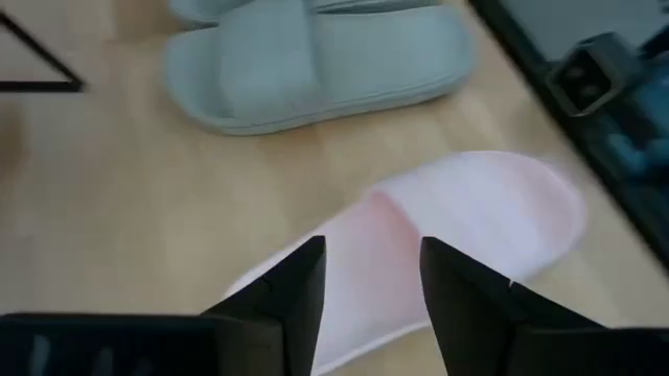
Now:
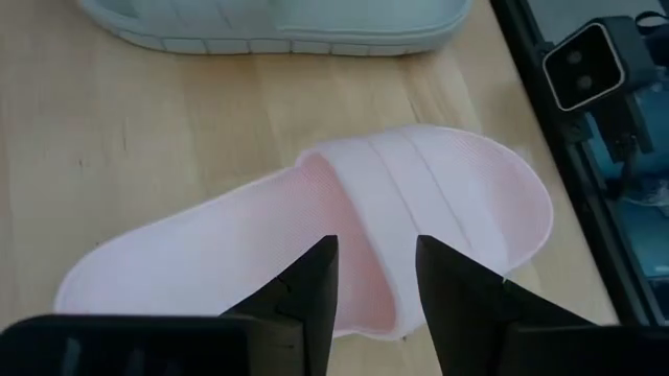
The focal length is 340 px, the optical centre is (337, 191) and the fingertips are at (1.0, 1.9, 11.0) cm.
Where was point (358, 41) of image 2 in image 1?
[390, 98]
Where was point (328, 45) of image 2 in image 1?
[367, 106]
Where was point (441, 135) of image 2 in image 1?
[470, 158]
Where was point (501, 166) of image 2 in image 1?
[528, 175]
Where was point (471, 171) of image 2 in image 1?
[503, 183]
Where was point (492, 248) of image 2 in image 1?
[531, 245]
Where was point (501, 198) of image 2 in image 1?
[533, 202]
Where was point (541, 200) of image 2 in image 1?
[569, 196]
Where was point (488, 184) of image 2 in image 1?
[520, 191]
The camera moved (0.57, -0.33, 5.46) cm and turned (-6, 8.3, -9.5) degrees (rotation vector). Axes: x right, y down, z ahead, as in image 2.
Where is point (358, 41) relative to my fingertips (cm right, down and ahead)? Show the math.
In image 1: (390, 98)
Lens distortion: small
With the camera's turn undone = (390, 98) rotated by (6, -8.3, 9.5) degrees = (359, 67)
Parallax in y = 67 - 41 = 26 px
Pixels from centre = 67 - 191 = -124 px
Depth = (focal length × move down - pixels from centre × move ahead) / parallax = (340 × (-0.33) - (-124) × 5.46) / 26 = (-112.2 - (-677.04)) / 26 = 564.84 / 26 = 21.7 cm
Right of the camera = (x - centre x) × depth / focal length = (358 - 337) × 21.7 / 340 = 1.3 cm
Down from the camera = (y - centre y) × depth / focal length = (41 - 191) × 21.7 / 340 = -9.6 cm
From the fingertips = (right, down, depth) - fingertips = (1.3, -9.6, 21.7) - (1.0, 1.9, 11.0) = (0.3, -11.5, 10.7) cm
Would closing now pinch that exact spot? no
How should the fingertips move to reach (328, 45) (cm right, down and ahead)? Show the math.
In image 1: (367, 106)
Lens distortion: small
With the camera's turn undone = (367, 106) rotated by (6, -8.3, 9.5) degrees = (335, 70)
Parallax in y = 70 - 45 = 25 px
Pixels from centre = 70 - 191 = -121 px
Depth = (focal length × move down - pixels from centre × move ahead) / parallax = (340 × (-0.33) - (-121) × 5.46) / 25 = (-112.2 - (-660.66)) / 25 = 548.46 / 25 = 21.9 cm
Right of the camera ≈ -0.6 cm
Down from the camera ≈ -9.6 cm
From the fingertips = (right, down, depth) - fingertips = (-0.6, -9.6, 21.9) - (1.0, 1.9, 11.0) = (-1.6, -11.5, 10.9) cm
Would closing now pinch that exact spot? no
